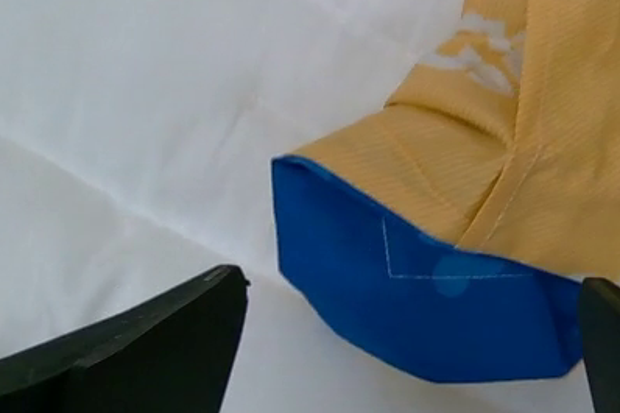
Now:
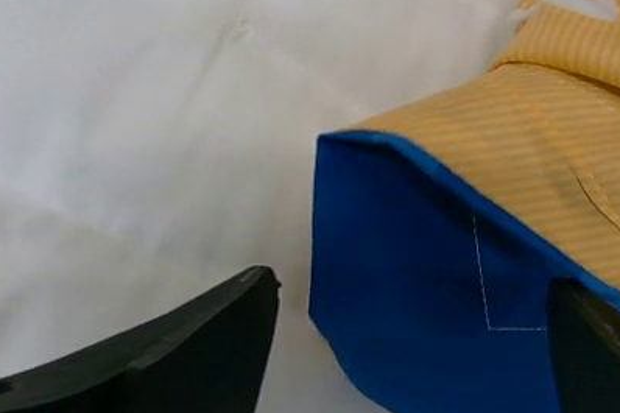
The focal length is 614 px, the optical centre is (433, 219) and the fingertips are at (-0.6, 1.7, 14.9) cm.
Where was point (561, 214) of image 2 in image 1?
[404, 196]
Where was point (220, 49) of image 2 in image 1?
[241, 113]
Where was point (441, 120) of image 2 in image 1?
[335, 146]
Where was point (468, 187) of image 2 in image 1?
[348, 185]
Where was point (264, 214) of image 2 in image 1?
[268, 217]
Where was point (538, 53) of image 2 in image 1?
[405, 97]
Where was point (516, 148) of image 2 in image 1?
[377, 159]
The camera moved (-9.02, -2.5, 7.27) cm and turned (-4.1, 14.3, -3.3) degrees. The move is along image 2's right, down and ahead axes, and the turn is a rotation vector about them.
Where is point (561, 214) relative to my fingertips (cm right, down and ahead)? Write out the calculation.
Same point in image 1: (404, 196)
Lens distortion: small
With the camera's turn undone = (404, 196) rotated by (4.1, -14.3, 3.3) degrees = (247, 143)
Parallax in x = 247 − 561 = -314 px
Pixels from centre = 247 − 433 = -186 px
Depth = (focal length × move right − pixels from centre × move ahead) / parallax = (614 × (-9.02) − (-186) × 7.27) / (-314) = (-5538.28 − (-1352.22)) / (-314) = -4186.06 / (-314) = 13.3 cm
Right of the camera = (x − centre x) × depth / focal length = (561 − 433) × 13.3 / 614 = 2.8 cm
Down from the camera = (y − centre y) × depth / focal length = (214 − 219) × 13.3 / 614 = -0.1 cm
From the fingertips = (right, down, depth) − fingertips = (2.8, -0.1, 13.3) − (-0.6, 1.7, 14.9) = (3.4, -1.8, -1.6) cm
Between the fingers? no
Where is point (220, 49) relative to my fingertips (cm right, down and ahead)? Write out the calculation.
Same point in image 1: (241, 113)
Lens distortion: small
With the camera's turn undone = (241, 113) rotated by (4.1, -14.3, 3.3) degrees = (58, 34)
Parallax in x = 58 − 220 = -162 px
Pixels from centre = 58 − 433 = -375 px
Depth = (focal length × move right − pixels from centre × move ahead) / parallax = (614 × (-9.02) − (-375) × 7.27) / (-162) = (-5538.28 − (-2726.25)) / (-162) = -2812.03 / (-162) = 17.4 cm
Right of the camera = (x − centre x) × depth / focal length = (220 − 433) × 17.4 / 614 = -6.0 cm
Down from the camera = (y − centre y) × depth / focal length = (49 − 219) × 17.4 / 614 = -4.8 cm
From the fingertips = (right, down, depth) − fingertips = (-6.0, -4.8, 17.4) − (-0.6, 1.7, 14.9) = (-5.4, -6.5, 2.5) cm
Between the fingers? no
